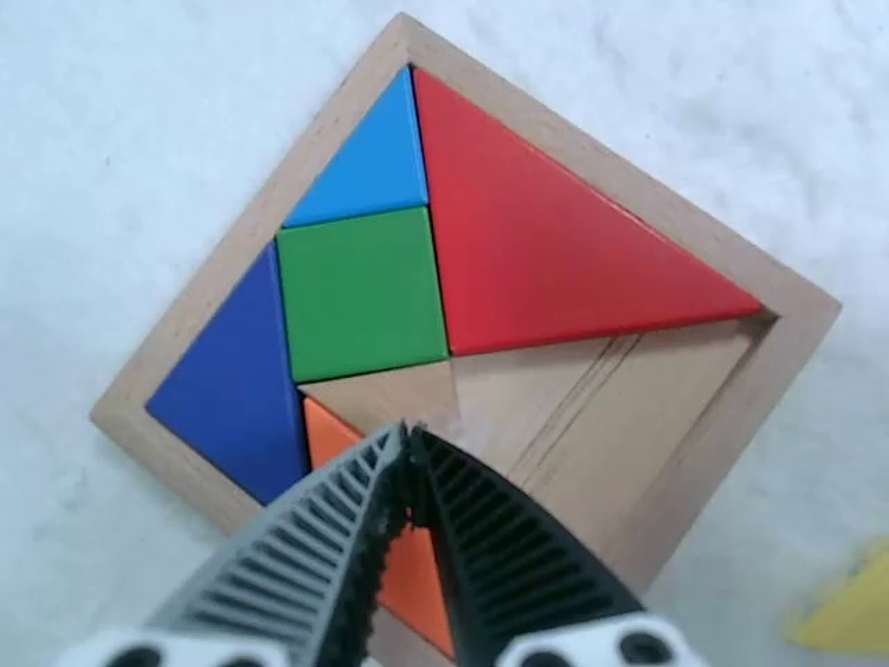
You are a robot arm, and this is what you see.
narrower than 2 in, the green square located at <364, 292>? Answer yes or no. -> Yes.
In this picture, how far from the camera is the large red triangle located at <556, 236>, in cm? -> 14.0
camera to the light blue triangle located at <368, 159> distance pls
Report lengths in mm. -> 144
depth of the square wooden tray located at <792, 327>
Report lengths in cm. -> 13.7
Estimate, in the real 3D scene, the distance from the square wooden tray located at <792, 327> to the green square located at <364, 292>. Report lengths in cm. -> 9.4
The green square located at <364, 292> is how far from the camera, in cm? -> 14.1
